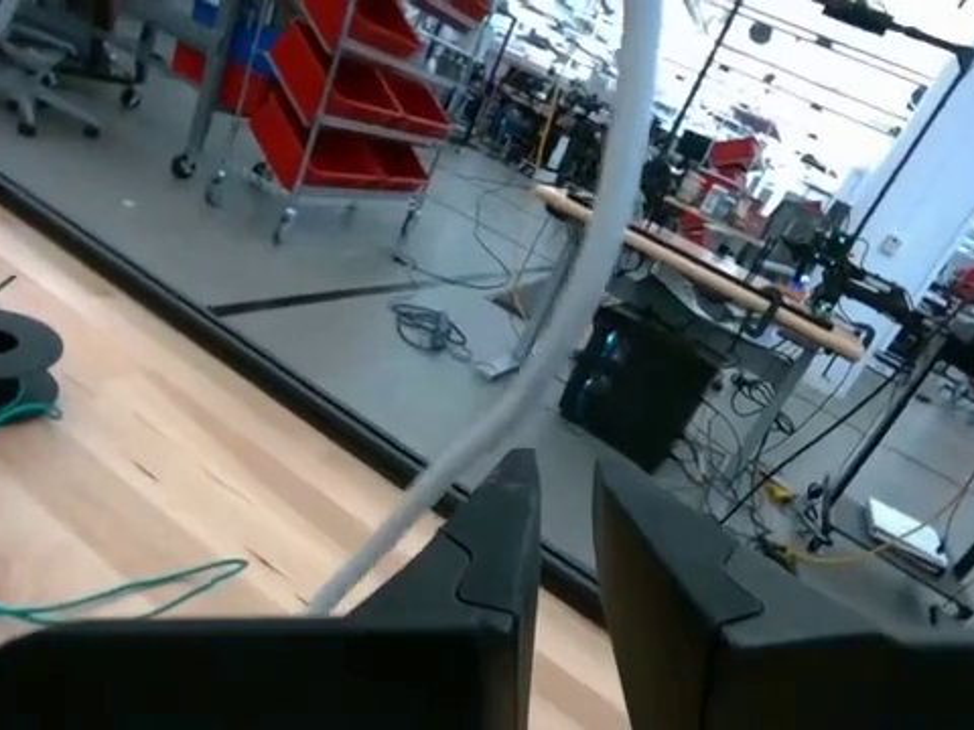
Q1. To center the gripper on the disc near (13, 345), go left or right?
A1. left

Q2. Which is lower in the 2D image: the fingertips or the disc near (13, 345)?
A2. the fingertips

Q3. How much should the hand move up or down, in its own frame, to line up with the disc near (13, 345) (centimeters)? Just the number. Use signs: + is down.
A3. 6.2

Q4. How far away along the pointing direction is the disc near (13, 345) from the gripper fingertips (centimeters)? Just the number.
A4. 25.4

